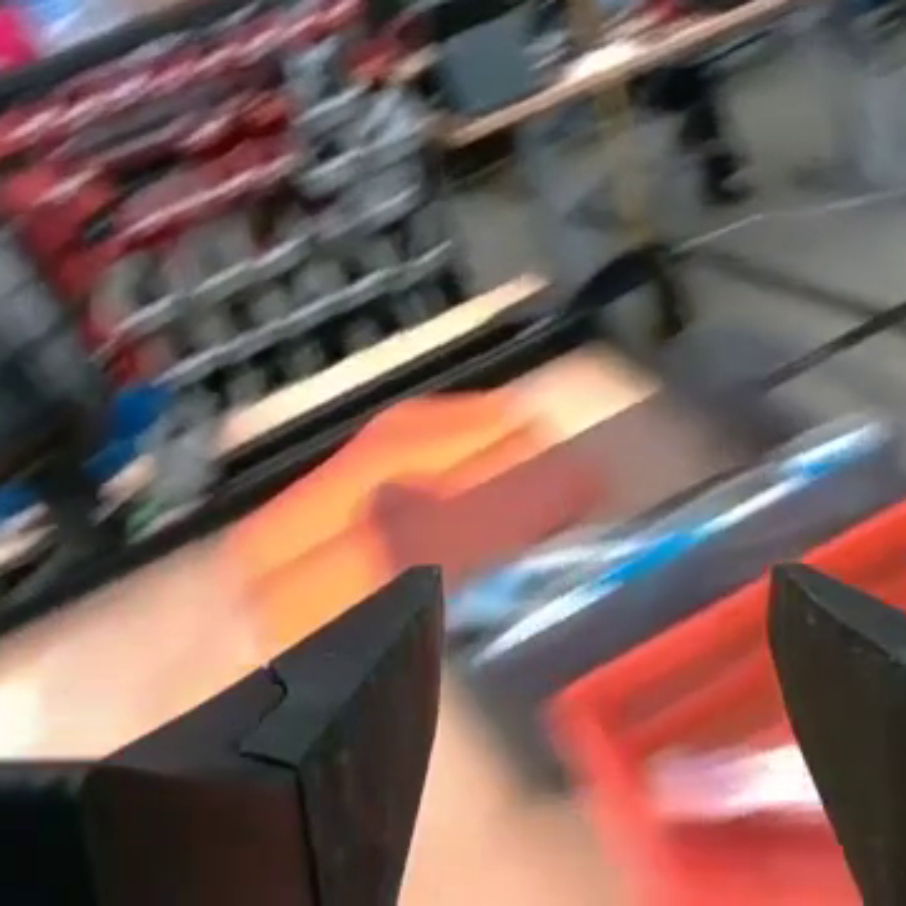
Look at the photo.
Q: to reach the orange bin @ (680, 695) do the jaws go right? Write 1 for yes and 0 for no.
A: 1
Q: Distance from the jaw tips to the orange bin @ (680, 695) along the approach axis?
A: The orange bin @ (680, 695): 130 mm.
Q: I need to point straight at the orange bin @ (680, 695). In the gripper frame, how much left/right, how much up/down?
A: The gripper should go 41 mm right and 114 mm down.
